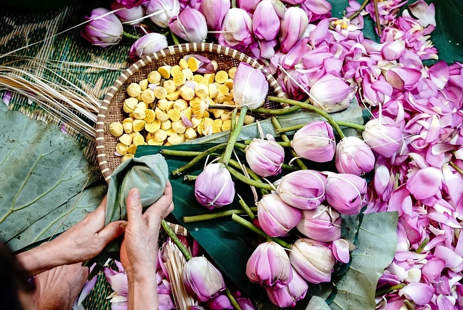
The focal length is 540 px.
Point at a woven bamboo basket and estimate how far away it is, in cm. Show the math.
Pixel: (142, 73)
Endpoints: (96, 126), (236, 51)
Size in the image = sqrt((236 - 96)^2 + (126 - 51)^2) = 159 px
True size ≈ 30.8 cm
Depth = focal length * true size / size in the image = 540 * 30.8 / 159 = 104.6 cm
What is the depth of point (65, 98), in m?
1.082
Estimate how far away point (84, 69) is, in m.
1.126
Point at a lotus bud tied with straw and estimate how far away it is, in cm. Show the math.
Pixel: (303, 189)
Endpoints: (278, 190), (324, 188)
Size in the image = sqrt((324 - 278)^2 + (190 - 188)^2) = 46 px
True size ≈ 7.4 cm
Depth = focal length * true size / size in the image = 540 * 7.4 / 46 = 86.9 cm
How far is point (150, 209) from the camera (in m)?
0.821
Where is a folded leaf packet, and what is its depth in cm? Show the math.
Pixel: (138, 179)
Endpoints: (105, 222), (163, 158)
Size in the image = sqrt((163 - 105)^2 + (222 - 158)^2) = 86 px
True size ≈ 13.5 cm
Depth = focal length * true size / size in the image = 540 * 13.5 / 86 = 84.8 cm
